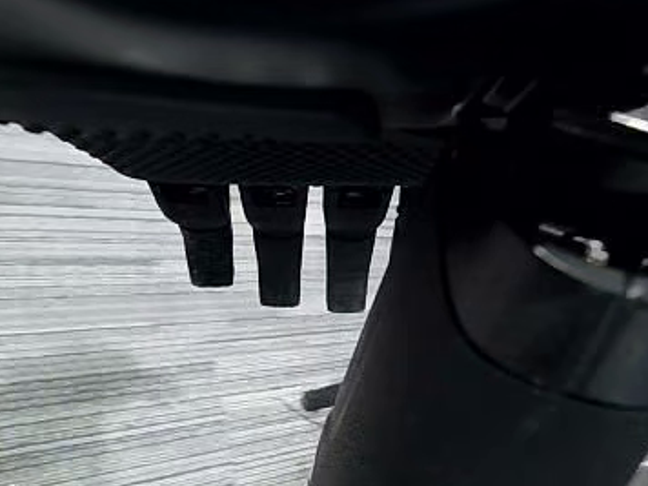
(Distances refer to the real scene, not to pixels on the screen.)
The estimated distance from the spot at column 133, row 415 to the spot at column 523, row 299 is 22 in.
